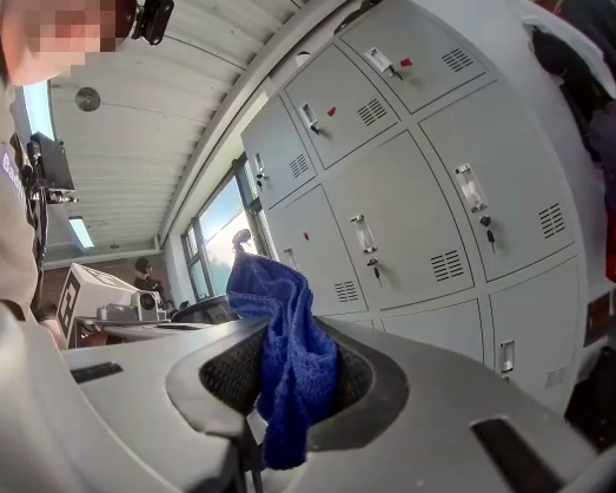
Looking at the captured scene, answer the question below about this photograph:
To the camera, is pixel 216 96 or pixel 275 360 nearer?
pixel 275 360

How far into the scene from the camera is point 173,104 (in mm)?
1128

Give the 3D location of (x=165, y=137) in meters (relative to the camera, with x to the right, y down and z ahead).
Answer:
(-1.579, -1.207, 1.423)

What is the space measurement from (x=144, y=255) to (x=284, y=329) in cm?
452.3

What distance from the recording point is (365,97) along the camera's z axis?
1.323 ft

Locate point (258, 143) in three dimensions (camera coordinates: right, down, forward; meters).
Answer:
(-0.209, -0.443, 0.675)

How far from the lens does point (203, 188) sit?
2.165 m

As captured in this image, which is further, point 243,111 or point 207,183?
point 207,183

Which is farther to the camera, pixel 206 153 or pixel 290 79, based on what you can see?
pixel 206 153

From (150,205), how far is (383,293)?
363.6 centimetres

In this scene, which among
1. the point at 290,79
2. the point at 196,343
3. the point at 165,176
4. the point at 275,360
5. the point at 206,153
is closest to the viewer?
the point at 196,343

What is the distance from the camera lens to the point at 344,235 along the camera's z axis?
0.519 metres

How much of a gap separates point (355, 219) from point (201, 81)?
73.09 inches

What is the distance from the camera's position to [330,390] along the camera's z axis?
7.8 centimetres

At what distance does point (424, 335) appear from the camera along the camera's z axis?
419 millimetres

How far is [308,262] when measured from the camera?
2.006ft

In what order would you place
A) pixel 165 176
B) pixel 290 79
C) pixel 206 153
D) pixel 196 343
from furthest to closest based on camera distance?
pixel 165 176
pixel 206 153
pixel 290 79
pixel 196 343

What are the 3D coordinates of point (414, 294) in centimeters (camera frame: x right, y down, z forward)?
(27.7, 12.6, 42.7)

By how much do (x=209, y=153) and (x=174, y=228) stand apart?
208.2 centimetres

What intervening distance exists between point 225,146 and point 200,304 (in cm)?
173.2

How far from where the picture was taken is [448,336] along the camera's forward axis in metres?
0.382

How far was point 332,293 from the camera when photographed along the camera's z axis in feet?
1.874

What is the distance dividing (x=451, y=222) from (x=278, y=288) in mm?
436
